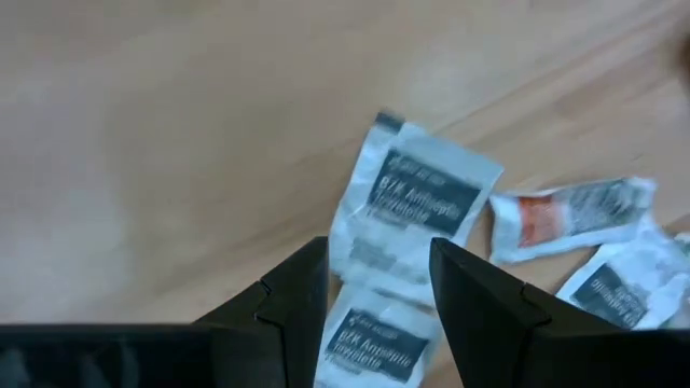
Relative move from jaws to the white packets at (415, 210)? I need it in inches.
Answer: 0.5 inches right, 0.4 inches up, 0.7 inches forward
